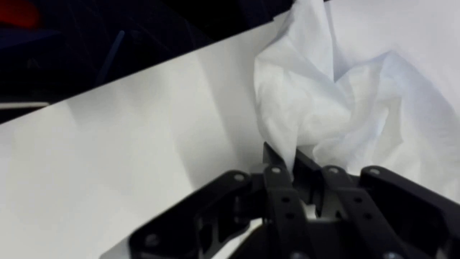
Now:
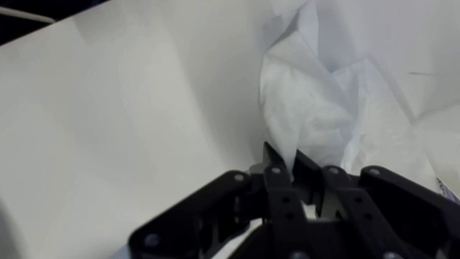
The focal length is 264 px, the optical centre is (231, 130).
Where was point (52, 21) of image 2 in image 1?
[46, 105]
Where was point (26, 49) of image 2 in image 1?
[19, 130]
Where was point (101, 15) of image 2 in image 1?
[94, 98]
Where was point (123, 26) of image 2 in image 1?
[116, 110]
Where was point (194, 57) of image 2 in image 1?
[189, 142]
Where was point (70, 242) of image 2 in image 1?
out of view
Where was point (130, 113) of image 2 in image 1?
[120, 198]
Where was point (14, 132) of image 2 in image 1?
[1, 212]
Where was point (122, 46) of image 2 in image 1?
[114, 130]
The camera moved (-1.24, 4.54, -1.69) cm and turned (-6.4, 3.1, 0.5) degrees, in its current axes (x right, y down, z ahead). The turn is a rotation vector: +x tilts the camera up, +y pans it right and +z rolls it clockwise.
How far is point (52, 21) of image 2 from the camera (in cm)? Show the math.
In image 1: (46, 105)
Lens distortion: small
With the camera's turn undone = (46, 105) rotated by (6.4, -3.1, -0.5) degrees = (20, 75)
Shift in y = 75 - 21 = 54 px
Pixels from centre = 75 - 130 = -55 px
Depth = (focal length * move down - pixels from centre * move ahead) / shift = (264 * 4.54 - (-55) * (-1.69)) / 54 = (1198.56 - 92.95) / 54 = 1105.61 / 54 = 20.5 cm
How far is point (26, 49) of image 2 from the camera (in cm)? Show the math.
In image 1: (19, 130)
Lens distortion: small
With the camera's turn undone = (19, 130) rotated by (6.4, -3.1, -0.5) degrees = (-7, 102)
Shift in y = 102 - 49 = 53 px
Pixels from centre = 102 - 130 = -28 px
Depth = (focal length * move down - pixels from centre * move ahead) / shift = (264 * 4.54 - (-28) * (-1.69)) / 53 = (1198.56 - 47.32) / 53 = 1151.24 / 53 = 21.7 cm
